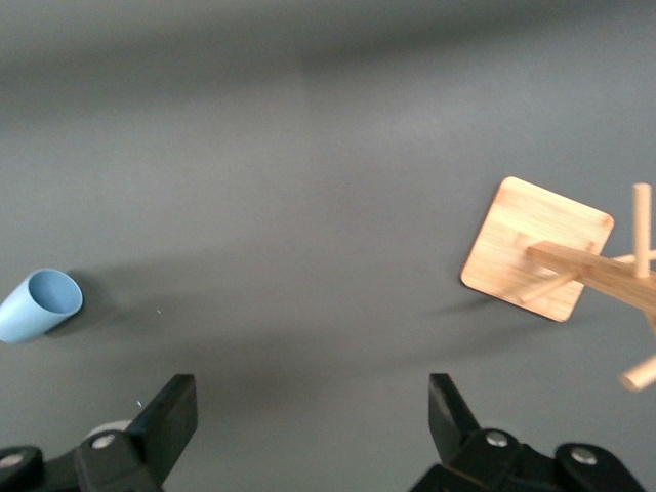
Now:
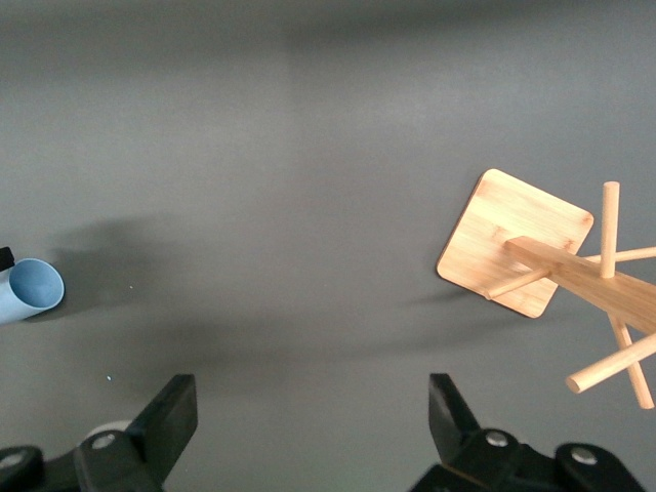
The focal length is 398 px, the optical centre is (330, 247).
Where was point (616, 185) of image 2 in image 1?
[646, 186]
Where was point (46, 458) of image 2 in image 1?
on the gripper
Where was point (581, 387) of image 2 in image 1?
[639, 386]
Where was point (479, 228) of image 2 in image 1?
[500, 235]
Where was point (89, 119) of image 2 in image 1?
[114, 149]
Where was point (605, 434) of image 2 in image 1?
[641, 436]
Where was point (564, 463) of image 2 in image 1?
on the gripper
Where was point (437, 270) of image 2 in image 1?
[461, 278]
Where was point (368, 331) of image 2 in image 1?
[396, 343]
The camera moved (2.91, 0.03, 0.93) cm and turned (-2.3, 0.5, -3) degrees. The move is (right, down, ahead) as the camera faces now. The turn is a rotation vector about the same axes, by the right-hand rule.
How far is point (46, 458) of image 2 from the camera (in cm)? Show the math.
Match in image 1: it moves with the camera, so can't triangulate
Estimated depth ≈ 65.3 cm
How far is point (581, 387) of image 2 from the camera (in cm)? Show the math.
Match in image 1: (639, 386)
Lens distortion: small
With the camera's turn undone = (639, 386) rotated by (2.3, -0.5, 3) degrees = (622, 383)
Disparity in x = 622 - 581 = 41 px
Pixels from centre = 622 - 330 = 292 px
Depth = (focal length × move right - pixels from centre × move ahead) / disparity = (398 × 2.91 - 292 × 0.93) / 41 = (1158.18 - 271.56) / 41 = 886.62 / 41 = 21.6 cm
